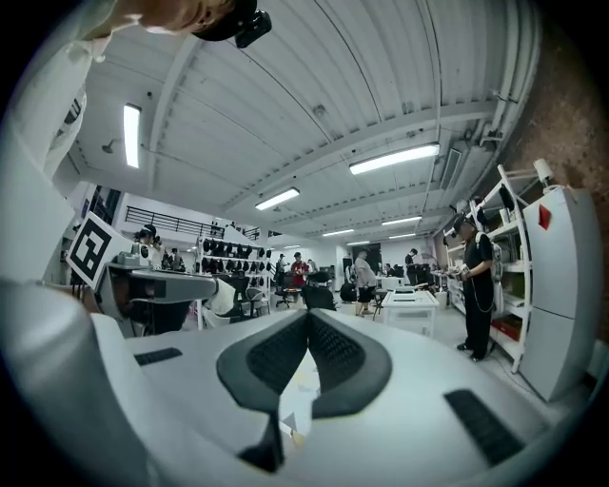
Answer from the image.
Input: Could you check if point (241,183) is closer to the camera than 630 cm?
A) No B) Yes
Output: B
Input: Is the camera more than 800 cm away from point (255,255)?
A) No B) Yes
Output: A
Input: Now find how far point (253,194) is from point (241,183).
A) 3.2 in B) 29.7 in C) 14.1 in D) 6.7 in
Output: C
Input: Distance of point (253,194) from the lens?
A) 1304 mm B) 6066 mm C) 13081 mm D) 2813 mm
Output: D
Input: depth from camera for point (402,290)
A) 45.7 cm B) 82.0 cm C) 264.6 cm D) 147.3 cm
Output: D
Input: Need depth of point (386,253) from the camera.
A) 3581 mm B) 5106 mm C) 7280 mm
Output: B
